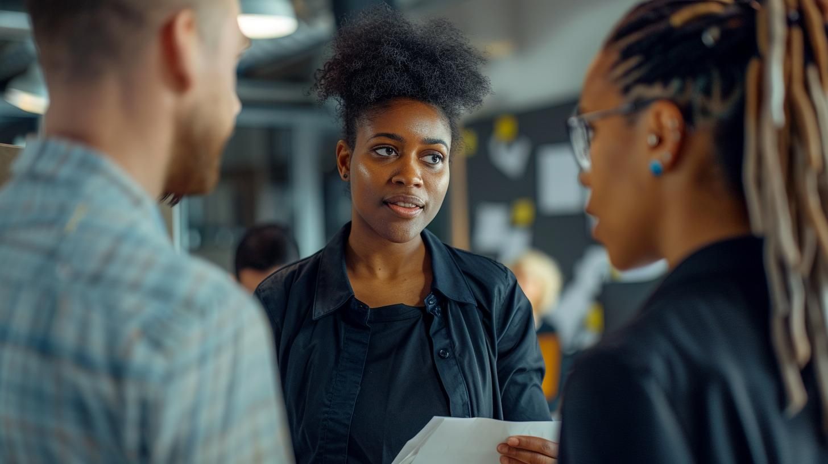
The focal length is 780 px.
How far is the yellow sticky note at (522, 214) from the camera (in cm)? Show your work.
Endpoints: (523, 198), (523, 227)
Physical span ~ 18.8 cm
Apparent span = 227 - 198 = 29 px
Depth = focal length * physical span / apparent span = 780 * 18.8 / 29 = 505.7 cm
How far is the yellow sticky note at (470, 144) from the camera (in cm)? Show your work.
Endpoints: (469, 128), (469, 157)
Physical span ~ 19.6 cm
Apparent span = 157 - 128 = 29 px
Depth = focal length * physical span / apparent span = 780 * 19.6 / 29 = 527.2 cm
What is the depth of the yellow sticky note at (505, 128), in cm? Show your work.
Endpoints: (506, 114), (506, 142)
Physical span ~ 18.5 cm
Apparent span = 142 - 114 = 28 px
Depth = focal length * physical span / apparent span = 780 * 18.5 / 28 = 515.4 cm
